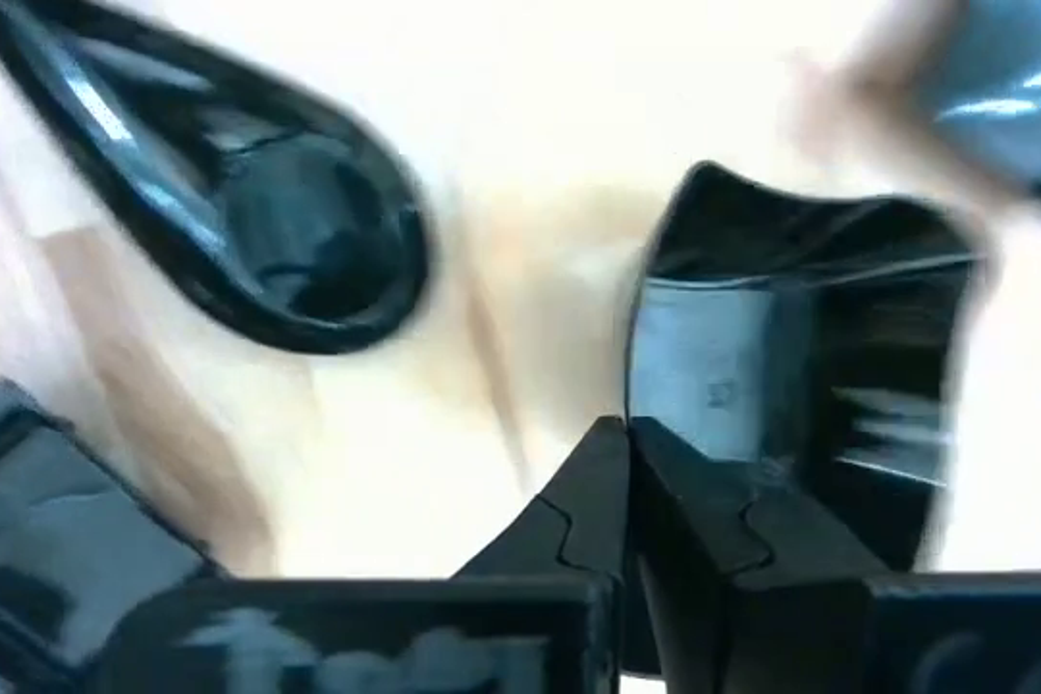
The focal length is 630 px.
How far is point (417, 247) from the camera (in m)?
0.134
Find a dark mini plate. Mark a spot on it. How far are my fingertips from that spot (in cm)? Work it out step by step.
Where the fingertips would meet: pixel (642, 450), depth ≈ 10.9 cm
Dark mini plate: pixel (261, 195), depth ≈ 12.5 cm
Ahead = object depth − fingertip depth = 12.5 − 10.9 = 1.6 cm
Right of the fingertips ≈ -7.5 cm
Down from the fingertips ≈ -4.8 cm
Straight-line distance = √(ahead² + right² + down²) = √(1.6² + (-7.5)² + (-4.8)²) = 9.0 cm
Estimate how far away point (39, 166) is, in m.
0.128
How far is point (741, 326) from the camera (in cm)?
14.9
